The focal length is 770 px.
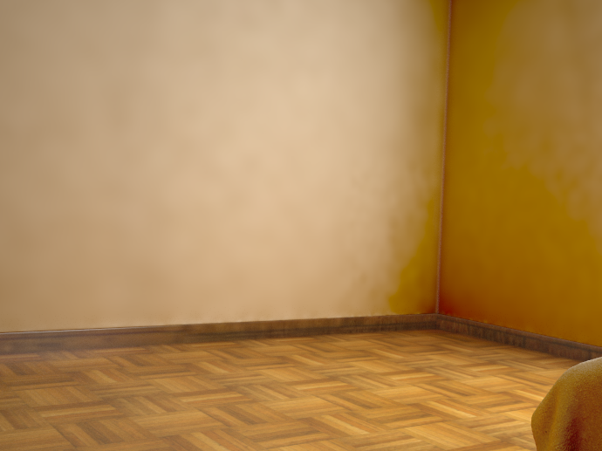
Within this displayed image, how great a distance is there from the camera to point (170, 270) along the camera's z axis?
14.0 feet

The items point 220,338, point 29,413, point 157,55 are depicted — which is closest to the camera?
point 29,413

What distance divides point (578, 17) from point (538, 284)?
1604mm

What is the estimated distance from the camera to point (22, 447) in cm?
246

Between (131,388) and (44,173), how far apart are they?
125 cm

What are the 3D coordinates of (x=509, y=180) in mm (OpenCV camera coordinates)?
(1312, -283, 4796)

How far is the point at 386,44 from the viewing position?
4.99 meters

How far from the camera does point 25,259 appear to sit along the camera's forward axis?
3.86 meters

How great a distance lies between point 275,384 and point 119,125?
62.8 inches

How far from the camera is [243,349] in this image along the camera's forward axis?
4.21 meters

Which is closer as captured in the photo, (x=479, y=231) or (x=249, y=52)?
(x=249, y=52)

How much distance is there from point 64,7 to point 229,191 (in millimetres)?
1324

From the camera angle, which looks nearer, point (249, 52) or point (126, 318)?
point (126, 318)

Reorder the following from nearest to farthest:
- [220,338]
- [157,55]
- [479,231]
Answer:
[157,55]
[220,338]
[479,231]

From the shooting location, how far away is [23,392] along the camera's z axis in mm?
3107

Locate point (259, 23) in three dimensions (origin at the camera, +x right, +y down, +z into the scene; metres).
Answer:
(-0.25, -1.19, 4.47)

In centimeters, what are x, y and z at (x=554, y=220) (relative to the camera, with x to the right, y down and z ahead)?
(149, -3, 450)

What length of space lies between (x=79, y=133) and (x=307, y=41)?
4.94 feet

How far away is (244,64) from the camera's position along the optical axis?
4430mm

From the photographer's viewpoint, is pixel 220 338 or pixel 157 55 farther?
pixel 220 338

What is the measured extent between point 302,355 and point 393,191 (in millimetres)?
1438

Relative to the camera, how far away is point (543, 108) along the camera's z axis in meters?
4.57

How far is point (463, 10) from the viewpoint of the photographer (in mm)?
5166
